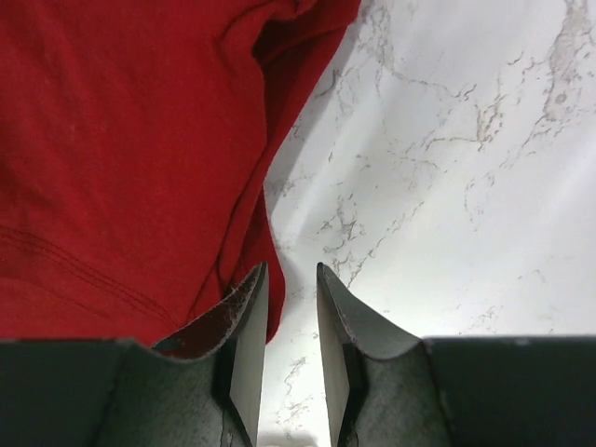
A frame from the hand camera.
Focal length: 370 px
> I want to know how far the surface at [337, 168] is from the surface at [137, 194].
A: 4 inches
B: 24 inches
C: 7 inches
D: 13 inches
A
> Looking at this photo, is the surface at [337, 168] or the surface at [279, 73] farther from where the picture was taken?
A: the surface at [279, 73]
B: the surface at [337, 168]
B
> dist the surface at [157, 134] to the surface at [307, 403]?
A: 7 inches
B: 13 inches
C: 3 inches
A
